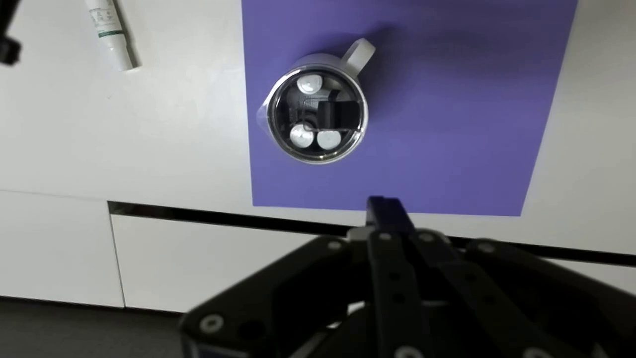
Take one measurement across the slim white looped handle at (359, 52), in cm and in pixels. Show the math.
Physical span ≈ 3.0 cm
Edge pixels: (346, 71), (368, 41)
Apparent span = sqrt((368 - 346)^2 + (71 - 41)^2) = 37 px
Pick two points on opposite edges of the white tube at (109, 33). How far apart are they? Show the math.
Physical span ≈ 2.3 cm
Edge pixels: (99, 37), (122, 29)
Apparent span = sqrt((122 - 99)^2 + (37 - 29)^2) = 24 px
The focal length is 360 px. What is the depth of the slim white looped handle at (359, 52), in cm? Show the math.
Distance = focal length * physical span / apparent span = 360 * 3.0 / 37 = 29.2 cm
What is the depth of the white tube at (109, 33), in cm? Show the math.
Distance = focal length * physical span / apparent span = 360 * 2.3 / 24 = 34.5 cm
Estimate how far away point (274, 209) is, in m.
0.457
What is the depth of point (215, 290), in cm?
51.4
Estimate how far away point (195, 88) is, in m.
0.398
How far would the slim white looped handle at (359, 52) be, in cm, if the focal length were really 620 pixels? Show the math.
Distance = focal length * physical span / apparent span = 620 * 3.0 / 37 = 50.3 cm
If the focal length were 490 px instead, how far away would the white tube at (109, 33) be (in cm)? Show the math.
Distance = focal length * physical span / apparent span = 490 * 2.3 / 24 = 47.0 cm
